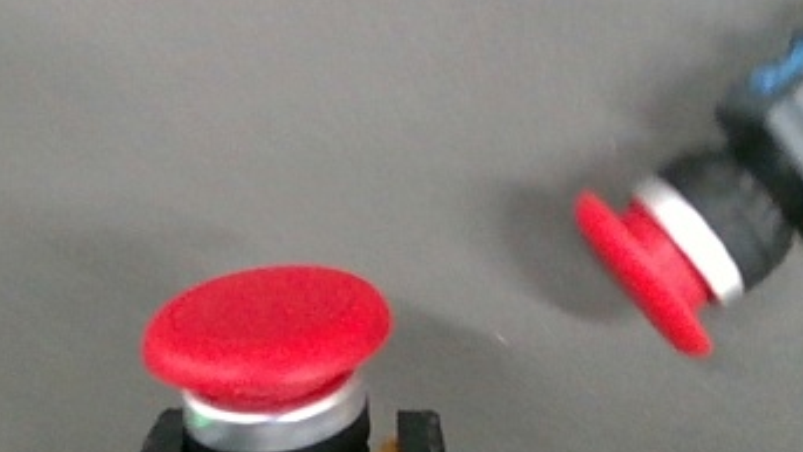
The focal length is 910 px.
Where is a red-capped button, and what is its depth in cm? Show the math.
Location: (265, 338)
Endpoints: (143, 348), (388, 330)
Size in pixels = √((388 − 143)² + (348 − 330)²) = 246 px
Actual size ≈ 3.9 cm
Distance = focal length × actual size / size in pixels = 910 × 3.9 / 246 = 14.4 cm
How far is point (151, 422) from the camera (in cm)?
21.7
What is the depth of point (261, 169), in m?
0.206
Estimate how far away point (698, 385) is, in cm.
20.6
